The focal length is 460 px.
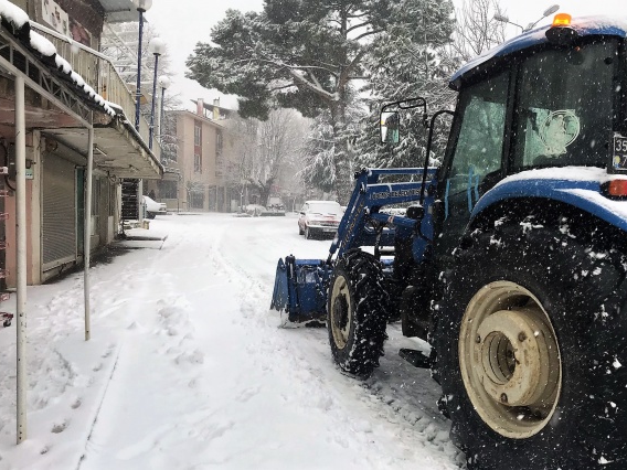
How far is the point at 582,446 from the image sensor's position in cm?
180

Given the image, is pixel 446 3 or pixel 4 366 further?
pixel 446 3

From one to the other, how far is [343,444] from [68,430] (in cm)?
189

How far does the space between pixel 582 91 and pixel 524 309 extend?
1.19m

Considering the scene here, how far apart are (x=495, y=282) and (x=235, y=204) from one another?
2182 inches

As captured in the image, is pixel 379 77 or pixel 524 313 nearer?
pixel 524 313

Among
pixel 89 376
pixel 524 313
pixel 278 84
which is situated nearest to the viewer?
pixel 524 313

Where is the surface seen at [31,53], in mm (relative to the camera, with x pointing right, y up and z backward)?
(-1820, 1172, -2998)

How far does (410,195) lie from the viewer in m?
4.73

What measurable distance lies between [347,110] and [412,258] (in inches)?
1252

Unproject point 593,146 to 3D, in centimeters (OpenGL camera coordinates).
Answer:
(144, 46, -238)

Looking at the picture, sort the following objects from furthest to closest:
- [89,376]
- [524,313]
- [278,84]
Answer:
[278,84] → [89,376] → [524,313]

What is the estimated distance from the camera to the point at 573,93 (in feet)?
8.14

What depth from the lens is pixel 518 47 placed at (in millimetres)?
2774

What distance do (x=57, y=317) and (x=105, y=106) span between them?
3.06 metres

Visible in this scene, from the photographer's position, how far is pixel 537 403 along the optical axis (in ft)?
7.30

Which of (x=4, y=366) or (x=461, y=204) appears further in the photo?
(x=4, y=366)

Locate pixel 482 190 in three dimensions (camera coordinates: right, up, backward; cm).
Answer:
(118, 31, -322)

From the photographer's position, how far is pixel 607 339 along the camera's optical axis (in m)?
1.76

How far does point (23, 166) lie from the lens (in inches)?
123

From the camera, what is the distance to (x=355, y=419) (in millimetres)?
3310

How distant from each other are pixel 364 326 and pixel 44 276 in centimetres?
725

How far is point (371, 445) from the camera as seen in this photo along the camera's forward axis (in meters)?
2.97
